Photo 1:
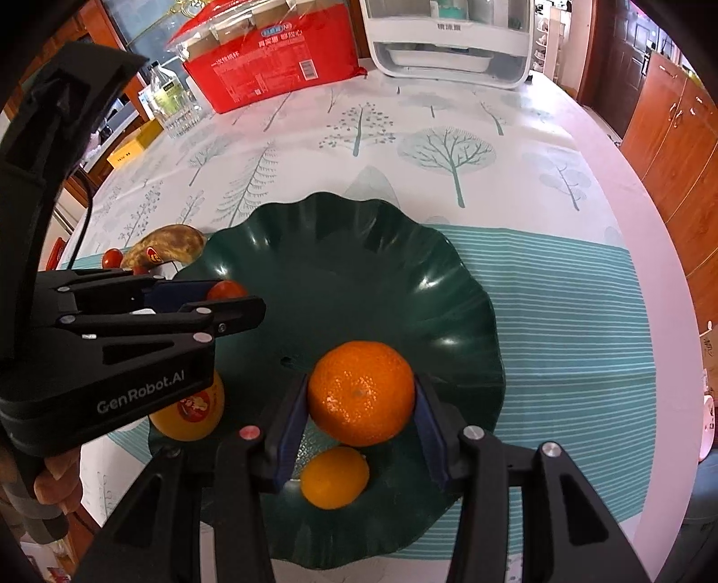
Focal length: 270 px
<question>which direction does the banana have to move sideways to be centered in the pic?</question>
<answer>right</answer>
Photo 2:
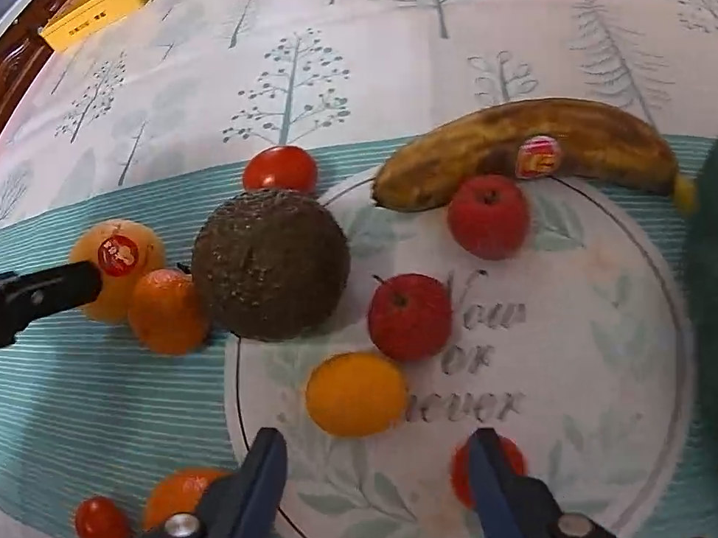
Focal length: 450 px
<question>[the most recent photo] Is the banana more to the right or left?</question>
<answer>right</answer>
